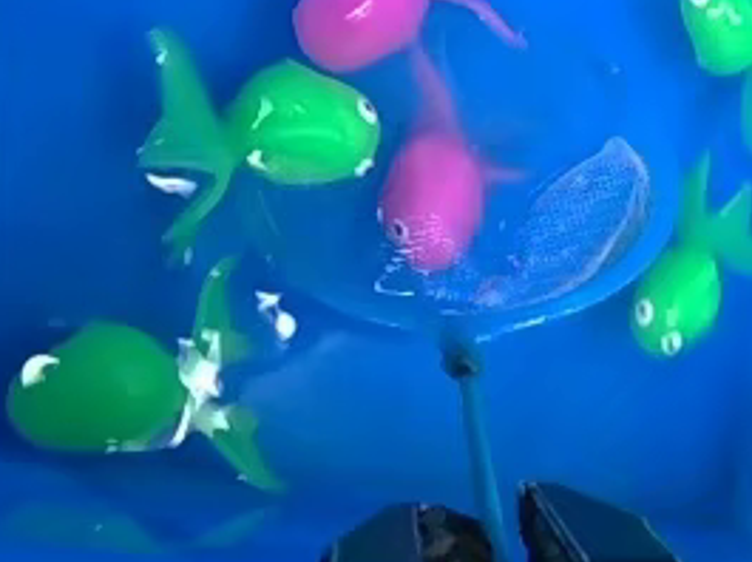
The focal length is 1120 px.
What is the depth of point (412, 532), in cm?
8.2
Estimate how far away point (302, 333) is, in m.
0.183
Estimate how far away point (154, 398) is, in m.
0.165
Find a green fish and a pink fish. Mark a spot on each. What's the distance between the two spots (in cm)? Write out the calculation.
Green fish: pixel (302, 126), depth ≈ 17.1 cm
Pink fish: pixel (358, 12), depth ≈ 17.7 cm
Difference in the image plane ≈ 2.2 cm
Depth difference = 17.7 - 17.1 = 0.6 cm
Straight-line distance = √(difference in the image plane² + depth difference²) = √(2.2² + 0.6²) = 2.3 cm
